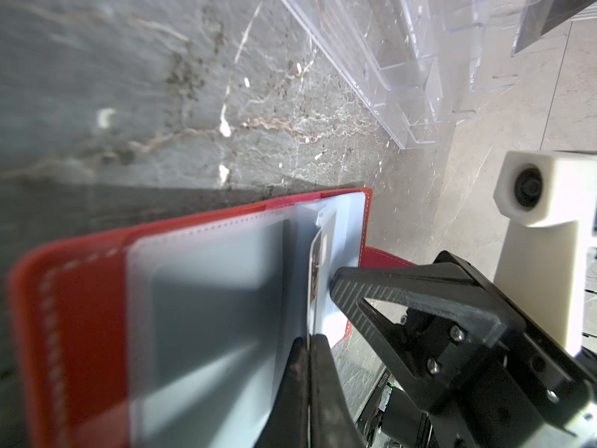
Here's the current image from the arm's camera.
need distance the surface at (589, 359) to the surface at (266, 252)
a) 18.5 centimetres
b) 29.8 centimetres
Answer:
a) 18.5 centimetres
need distance the surface at (281, 429) to the surface at (342, 50)
a) 26.1 centimetres
b) 51.7 centimetres
c) 13.2 centimetres
d) 102.4 centimetres
Answer:
c) 13.2 centimetres
need distance the surface at (233, 149) to the surface at (490, 218)
a) 40.0 centimetres
b) 22.5 centimetres
c) 71.2 centimetres
Answer:
c) 71.2 centimetres
Is the surface at (233, 149) less than 14 centimetres away from where the picture was taken?
a) Yes
b) No
Answer:
a) Yes
